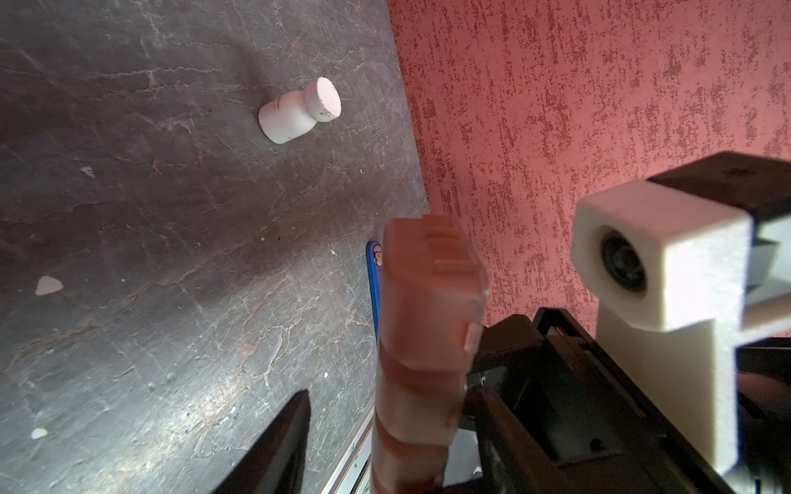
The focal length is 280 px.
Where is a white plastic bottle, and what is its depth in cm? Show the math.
Pixel: (289, 115)
Opposite edges: (262, 129), (337, 92)
Size in the image = √((337 − 262)² + (129 − 92)²) = 84 px
Actual size ≈ 7.7 cm
Distance = focal length × actual size ÷ size in the image = 280 × 7.7 ÷ 84 = 25.7 cm
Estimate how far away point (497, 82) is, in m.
0.605
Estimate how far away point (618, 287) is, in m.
0.081
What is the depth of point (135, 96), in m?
0.178
